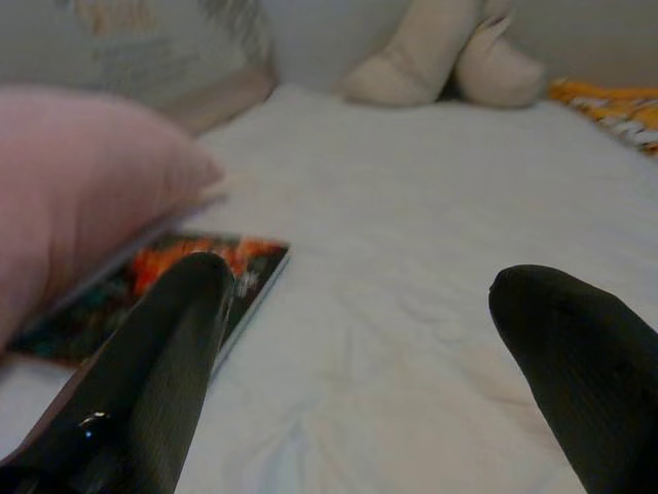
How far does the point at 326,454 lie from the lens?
23.7 centimetres

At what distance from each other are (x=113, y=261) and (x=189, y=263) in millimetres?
345

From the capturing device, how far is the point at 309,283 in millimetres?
380

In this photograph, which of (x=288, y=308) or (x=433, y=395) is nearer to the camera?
(x=433, y=395)

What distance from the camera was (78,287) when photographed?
350 mm

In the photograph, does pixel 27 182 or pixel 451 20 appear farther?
pixel 451 20

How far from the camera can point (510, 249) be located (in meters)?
0.44

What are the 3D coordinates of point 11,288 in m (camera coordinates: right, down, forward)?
(-0.212, 0.030, 0.278)

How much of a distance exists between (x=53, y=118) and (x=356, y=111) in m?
0.69

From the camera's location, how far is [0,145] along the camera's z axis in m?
0.32

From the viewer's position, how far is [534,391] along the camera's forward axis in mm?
89

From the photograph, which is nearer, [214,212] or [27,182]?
[27,182]

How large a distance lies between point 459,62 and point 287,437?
38.46 inches

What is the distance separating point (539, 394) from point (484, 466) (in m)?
0.18

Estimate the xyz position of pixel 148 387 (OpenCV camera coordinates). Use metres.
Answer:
(-0.026, 0.021, 0.060)

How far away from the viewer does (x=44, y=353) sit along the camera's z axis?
289 mm

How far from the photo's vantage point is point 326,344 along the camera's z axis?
31.4cm
